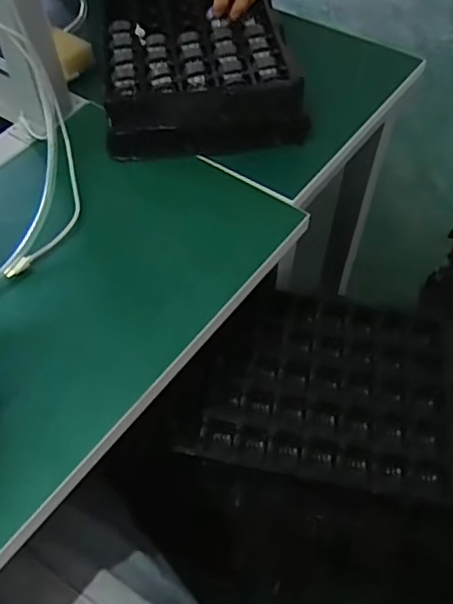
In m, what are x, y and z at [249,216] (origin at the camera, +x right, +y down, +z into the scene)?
(0.022, -0.083, 0.556)

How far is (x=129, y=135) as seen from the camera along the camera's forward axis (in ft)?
1.93

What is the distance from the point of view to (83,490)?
0.64 meters

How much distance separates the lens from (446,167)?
5.182ft

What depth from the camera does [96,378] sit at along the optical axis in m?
0.46

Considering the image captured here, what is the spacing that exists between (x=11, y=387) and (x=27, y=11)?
359mm

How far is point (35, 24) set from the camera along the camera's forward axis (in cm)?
55.8

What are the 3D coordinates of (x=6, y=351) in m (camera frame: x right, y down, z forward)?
(-0.181, 0.041, 0.465)

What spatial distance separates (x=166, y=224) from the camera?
0.55 m

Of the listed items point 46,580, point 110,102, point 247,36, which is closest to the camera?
point 46,580

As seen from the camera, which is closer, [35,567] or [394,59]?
[35,567]

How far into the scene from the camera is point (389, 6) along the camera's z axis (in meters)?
2.07

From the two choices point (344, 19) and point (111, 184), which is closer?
point (111, 184)

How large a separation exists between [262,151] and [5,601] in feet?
1.64

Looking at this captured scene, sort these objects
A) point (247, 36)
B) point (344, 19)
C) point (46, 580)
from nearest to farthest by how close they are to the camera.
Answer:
point (46, 580) < point (247, 36) < point (344, 19)

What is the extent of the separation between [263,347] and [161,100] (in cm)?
27.3

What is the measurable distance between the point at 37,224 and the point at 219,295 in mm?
174

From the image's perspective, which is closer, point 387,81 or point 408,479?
point 408,479

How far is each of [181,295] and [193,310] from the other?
2.0cm

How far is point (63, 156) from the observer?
562mm

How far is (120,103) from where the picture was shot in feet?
1.87

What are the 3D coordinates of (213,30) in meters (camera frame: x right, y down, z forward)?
(-0.015, -0.311, 0.655)

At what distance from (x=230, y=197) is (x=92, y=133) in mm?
177
